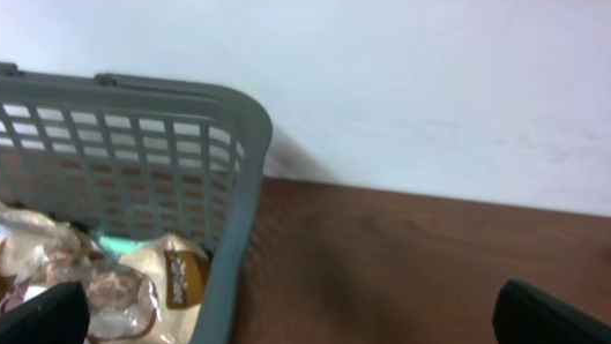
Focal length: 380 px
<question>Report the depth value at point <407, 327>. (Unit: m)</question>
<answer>Approx. 0.497 m.</answer>
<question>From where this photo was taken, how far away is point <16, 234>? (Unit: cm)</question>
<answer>Approx. 38.3 cm.</answer>
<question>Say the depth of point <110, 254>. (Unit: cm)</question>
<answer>Approx. 44.4 cm.</answer>
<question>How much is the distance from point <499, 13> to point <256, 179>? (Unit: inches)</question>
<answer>Approx. 15.0 in.</answer>
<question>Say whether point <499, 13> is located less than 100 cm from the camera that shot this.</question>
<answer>Yes.</answer>
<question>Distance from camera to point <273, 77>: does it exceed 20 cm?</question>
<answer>Yes.</answer>
